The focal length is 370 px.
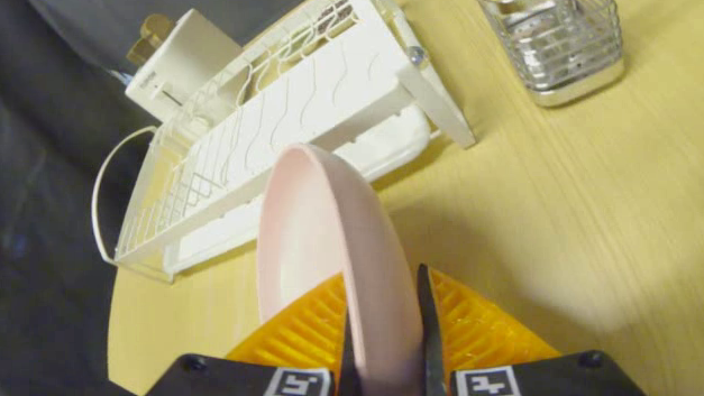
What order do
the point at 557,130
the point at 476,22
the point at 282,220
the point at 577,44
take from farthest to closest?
the point at 476,22, the point at 282,220, the point at 557,130, the point at 577,44

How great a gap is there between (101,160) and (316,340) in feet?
3.221

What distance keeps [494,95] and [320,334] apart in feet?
0.744

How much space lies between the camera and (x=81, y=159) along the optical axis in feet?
2.516

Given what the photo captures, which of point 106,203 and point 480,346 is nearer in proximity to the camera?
point 480,346

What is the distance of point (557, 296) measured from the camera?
0.157m

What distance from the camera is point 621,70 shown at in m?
0.173

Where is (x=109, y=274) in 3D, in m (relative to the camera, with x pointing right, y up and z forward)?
(-0.600, -0.248, 0.750)

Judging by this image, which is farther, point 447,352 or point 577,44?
point 577,44

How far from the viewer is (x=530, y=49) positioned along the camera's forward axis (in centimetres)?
16.8

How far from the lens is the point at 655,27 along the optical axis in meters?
0.176

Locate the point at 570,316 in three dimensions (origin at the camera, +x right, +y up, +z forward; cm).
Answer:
(10.1, -7.2, 14.7)

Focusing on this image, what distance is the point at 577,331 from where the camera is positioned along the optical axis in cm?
14.1

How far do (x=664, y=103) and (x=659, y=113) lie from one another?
0.033ft

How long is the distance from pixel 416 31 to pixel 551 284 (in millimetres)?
324

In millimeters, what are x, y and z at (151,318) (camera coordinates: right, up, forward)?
(-281, -205, 434)

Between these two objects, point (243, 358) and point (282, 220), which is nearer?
point (243, 358)

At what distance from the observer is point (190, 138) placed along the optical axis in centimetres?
52.0

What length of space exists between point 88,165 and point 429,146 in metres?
0.915

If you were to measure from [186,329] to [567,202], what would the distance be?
0.396 metres

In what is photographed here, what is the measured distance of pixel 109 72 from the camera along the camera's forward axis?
82.6 centimetres

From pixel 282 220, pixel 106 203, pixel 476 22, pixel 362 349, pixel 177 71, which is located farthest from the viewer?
pixel 106 203

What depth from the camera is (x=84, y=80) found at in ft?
2.545
